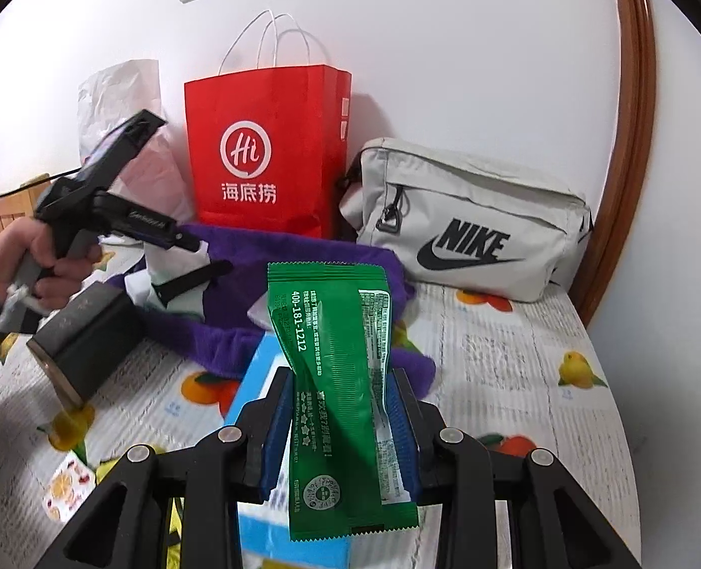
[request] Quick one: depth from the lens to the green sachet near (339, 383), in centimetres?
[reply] 11.6 cm
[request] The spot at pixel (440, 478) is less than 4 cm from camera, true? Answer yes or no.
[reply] no
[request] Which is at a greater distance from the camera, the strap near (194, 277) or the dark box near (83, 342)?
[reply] the strap
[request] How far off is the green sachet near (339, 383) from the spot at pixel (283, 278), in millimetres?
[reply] 52 mm
